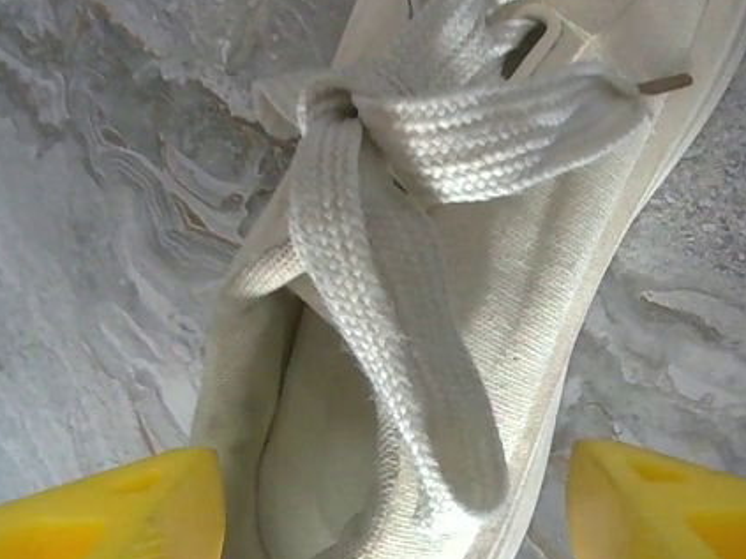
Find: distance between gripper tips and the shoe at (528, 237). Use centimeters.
6.0
